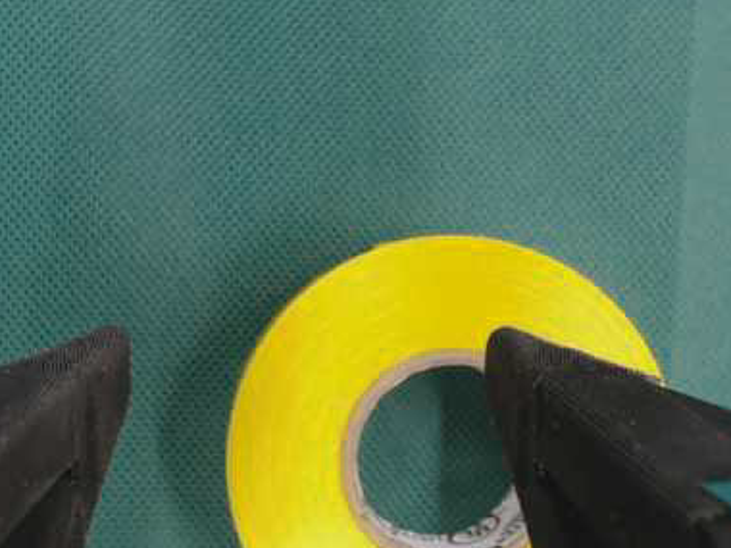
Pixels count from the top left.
<question>How far is the surface at (699,285) away from the surface at (597,372)? Roughly is fine. Answer in a sentence.</question>
<answer>I get 11 centimetres.</answer>
<question>Relative to the camera, is the surface at (137,456) nearer than the surface at (597,372)? (Y/N)</question>
<answer>N.</answer>
<question>Estimate how far from the lens the surface at (243,122) is. Roughly is fine. Tell me briefly.</question>
<answer>Roughly 22 centimetres from the viewpoint.</answer>
<question>Taking depth into account, what's the distance between the surface at (137,456) and the surface at (493,527)? Roughly is fine. Tell me briefly.</question>
<answer>Around 6 centimetres, point to point.</answer>
<question>I want to know how far the surface at (541,106) is from the camera. Roughly is fine. Tell me briefly.</question>
<answer>Around 22 centimetres.</answer>
<question>How much distance separates the camera from the surface at (379,124)? Roughly is fine. Answer in a sentence.</question>
<answer>The surface at (379,124) sits about 22 centimetres away.</answer>
<question>How far do you reckon the surface at (541,106) is from the surface at (243,122)? Roughly is fine. Tell me briefly.</question>
<answer>Straight line: 5 centimetres.</answer>
